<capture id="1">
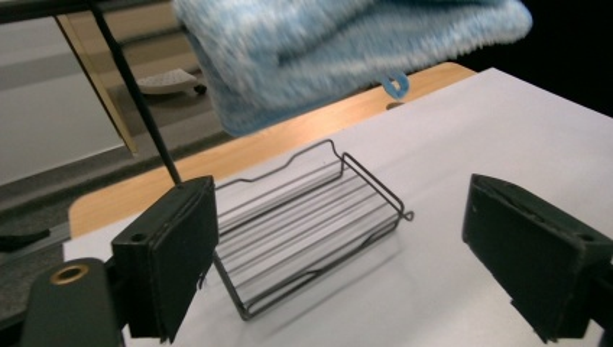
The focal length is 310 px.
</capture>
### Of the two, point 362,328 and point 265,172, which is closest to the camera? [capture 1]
Point 362,328.

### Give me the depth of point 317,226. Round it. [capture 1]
About 15 in.

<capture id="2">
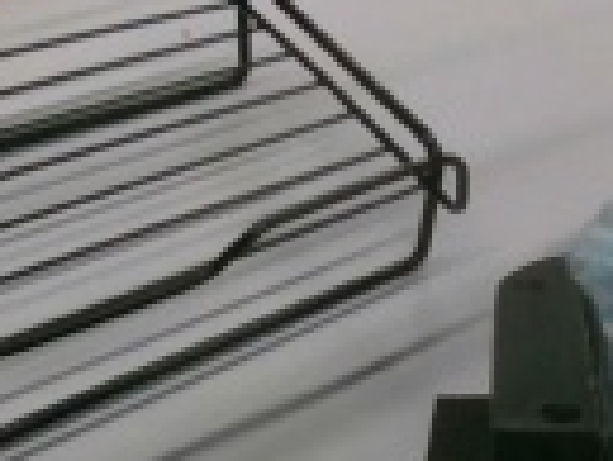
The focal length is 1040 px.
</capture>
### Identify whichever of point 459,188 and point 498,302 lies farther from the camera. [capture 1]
Point 459,188.

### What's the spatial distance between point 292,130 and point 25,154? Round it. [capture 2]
About 3 in.

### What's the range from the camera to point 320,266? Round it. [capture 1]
About 13 in.

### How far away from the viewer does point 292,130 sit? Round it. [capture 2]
About 14 in.

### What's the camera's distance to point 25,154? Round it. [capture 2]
About 14 in.

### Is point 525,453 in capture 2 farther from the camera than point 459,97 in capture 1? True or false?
False.

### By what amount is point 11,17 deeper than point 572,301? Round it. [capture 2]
About 12 in.

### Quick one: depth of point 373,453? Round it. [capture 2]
About 10 in.

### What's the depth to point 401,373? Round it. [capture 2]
About 11 in.

